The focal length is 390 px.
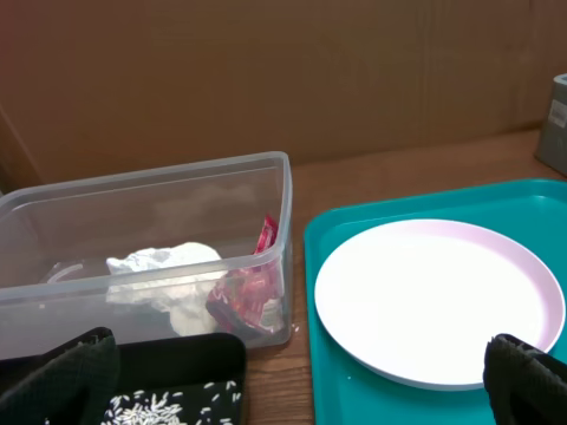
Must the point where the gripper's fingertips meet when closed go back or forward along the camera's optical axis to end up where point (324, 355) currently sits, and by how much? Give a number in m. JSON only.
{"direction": "forward", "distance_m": 0.187}

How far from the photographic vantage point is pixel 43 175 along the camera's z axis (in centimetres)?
69.8

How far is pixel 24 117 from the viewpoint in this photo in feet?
2.10

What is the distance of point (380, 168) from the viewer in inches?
21.90

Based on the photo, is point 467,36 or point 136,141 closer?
point 467,36

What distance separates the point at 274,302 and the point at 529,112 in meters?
0.53

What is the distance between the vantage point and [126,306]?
273mm

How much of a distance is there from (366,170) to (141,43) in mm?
369

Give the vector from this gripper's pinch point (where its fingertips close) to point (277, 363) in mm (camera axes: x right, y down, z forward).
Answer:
(-9, 81, 199)

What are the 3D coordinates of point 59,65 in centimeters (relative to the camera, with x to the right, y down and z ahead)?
(-33.1, -21.8, 58.3)

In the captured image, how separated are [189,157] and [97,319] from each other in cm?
39.4

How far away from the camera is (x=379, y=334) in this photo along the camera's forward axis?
289 millimetres

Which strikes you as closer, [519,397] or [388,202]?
[519,397]

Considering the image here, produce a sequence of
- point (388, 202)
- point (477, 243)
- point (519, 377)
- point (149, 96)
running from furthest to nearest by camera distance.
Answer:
point (149, 96), point (388, 202), point (477, 243), point (519, 377)

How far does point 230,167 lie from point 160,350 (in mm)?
197

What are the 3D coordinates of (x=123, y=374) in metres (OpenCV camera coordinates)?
(-0.117, 0.119, 0.285)

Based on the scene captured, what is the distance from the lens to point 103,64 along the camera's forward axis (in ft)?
1.88

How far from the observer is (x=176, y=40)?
1.783 feet

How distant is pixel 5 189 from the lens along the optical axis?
2.413ft

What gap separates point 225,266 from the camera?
25.5 centimetres

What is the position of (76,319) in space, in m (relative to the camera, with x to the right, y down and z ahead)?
(-0.148, 0.076, 0.280)

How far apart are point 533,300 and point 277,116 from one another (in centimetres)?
42.3

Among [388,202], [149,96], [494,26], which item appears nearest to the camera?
[388,202]

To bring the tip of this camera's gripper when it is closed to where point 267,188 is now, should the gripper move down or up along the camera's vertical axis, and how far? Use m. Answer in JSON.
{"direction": "up", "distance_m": 0.060}

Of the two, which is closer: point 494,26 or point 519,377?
point 519,377

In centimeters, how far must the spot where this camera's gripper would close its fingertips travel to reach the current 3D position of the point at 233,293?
18.0

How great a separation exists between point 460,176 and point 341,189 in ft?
0.52
